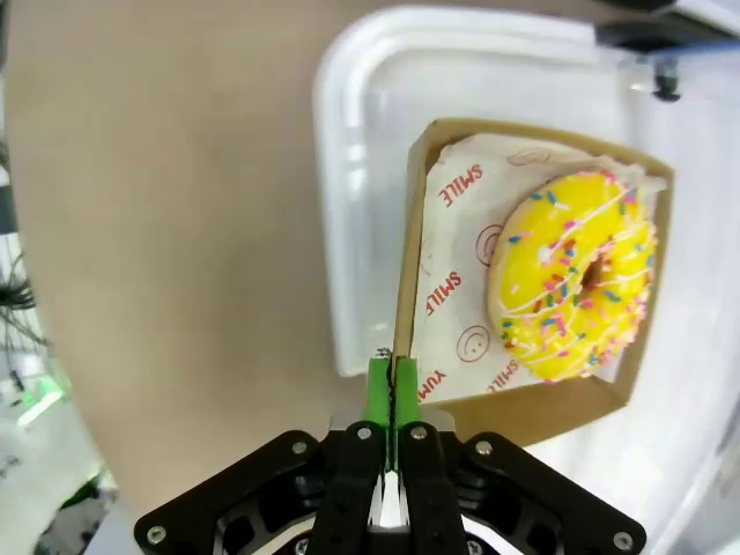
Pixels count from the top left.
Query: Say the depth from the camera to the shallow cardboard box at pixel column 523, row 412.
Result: 185 millimetres
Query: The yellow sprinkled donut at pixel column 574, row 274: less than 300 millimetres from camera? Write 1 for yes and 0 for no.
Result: 1
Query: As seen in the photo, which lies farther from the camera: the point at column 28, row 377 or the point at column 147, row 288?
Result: the point at column 28, row 377
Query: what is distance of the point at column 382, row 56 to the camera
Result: 166 millimetres
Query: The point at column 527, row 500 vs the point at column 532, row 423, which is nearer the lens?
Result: the point at column 527, row 500
